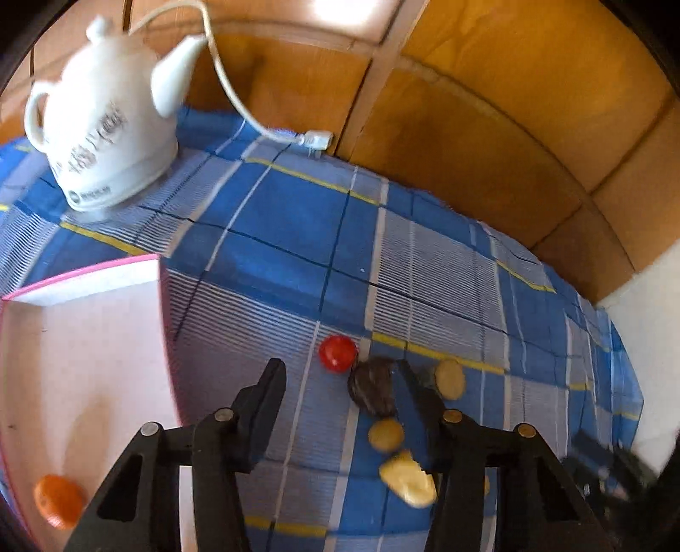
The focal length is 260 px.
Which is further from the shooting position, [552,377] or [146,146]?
[552,377]

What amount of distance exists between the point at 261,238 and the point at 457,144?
27.1 centimetres

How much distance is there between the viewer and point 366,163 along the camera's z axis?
32.5 cm

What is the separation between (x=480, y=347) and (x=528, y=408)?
107mm

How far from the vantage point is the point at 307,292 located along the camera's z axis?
201mm

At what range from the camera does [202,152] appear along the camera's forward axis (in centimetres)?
24.3

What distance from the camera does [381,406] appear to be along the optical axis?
0.520 feet

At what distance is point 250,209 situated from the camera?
21.8 cm

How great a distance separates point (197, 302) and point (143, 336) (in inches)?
1.91

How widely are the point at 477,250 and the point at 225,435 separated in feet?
1.103

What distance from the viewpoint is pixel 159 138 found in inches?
6.44

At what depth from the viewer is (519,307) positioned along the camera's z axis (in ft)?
0.945

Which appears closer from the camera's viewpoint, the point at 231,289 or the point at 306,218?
the point at 231,289

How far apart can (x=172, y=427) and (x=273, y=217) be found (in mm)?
188

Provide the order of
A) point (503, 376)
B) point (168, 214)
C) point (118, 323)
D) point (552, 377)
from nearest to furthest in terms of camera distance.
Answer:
point (118, 323) → point (168, 214) → point (503, 376) → point (552, 377)

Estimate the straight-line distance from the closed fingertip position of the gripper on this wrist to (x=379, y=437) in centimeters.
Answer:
6.7

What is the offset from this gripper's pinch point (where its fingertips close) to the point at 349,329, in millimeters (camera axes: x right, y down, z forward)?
(9, -9, 68)

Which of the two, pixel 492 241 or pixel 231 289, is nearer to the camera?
pixel 231 289

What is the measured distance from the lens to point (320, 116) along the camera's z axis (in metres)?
0.270

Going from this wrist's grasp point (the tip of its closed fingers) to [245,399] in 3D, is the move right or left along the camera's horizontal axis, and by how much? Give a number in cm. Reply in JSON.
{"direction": "left", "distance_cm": 3.2}

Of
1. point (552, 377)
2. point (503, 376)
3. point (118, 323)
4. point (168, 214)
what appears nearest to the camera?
point (118, 323)

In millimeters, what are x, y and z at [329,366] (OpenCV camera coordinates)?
(-6, 47, 169)

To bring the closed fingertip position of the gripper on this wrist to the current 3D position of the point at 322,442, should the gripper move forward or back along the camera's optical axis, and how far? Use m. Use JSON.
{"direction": "forward", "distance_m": 0.023}

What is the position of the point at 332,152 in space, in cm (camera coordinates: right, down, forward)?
(-0.8, -19.5, 31.6)

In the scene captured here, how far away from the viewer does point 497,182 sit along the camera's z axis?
29.9 cm

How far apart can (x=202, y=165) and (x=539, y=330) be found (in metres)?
0.474

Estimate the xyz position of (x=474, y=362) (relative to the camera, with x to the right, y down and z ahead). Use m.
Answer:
(0.134, 0.065, 0.225)
